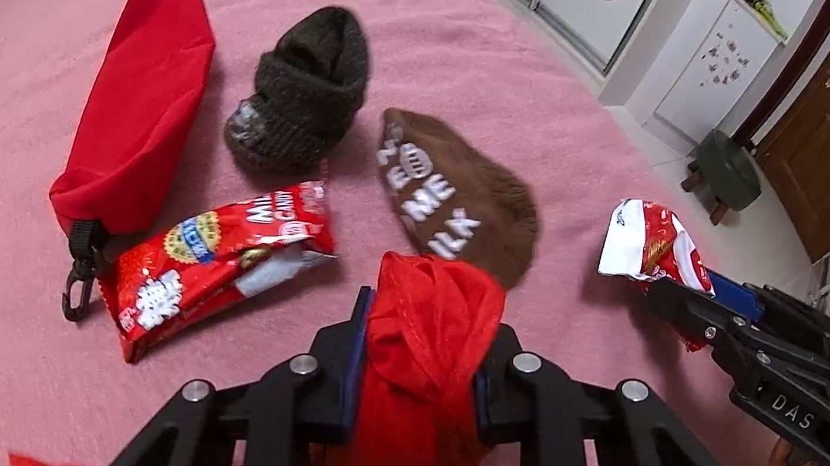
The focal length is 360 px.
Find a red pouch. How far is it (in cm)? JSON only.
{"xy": [138, 97], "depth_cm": 14.6}
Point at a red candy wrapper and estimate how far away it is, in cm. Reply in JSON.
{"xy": [220, 262], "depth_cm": 10.9}
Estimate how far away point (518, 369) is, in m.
0.075
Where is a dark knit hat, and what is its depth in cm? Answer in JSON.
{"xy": [308, 97], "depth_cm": 13.0}
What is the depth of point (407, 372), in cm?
8.1
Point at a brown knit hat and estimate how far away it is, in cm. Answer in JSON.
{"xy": [455, 203], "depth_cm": 14.4}
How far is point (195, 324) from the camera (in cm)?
11.3
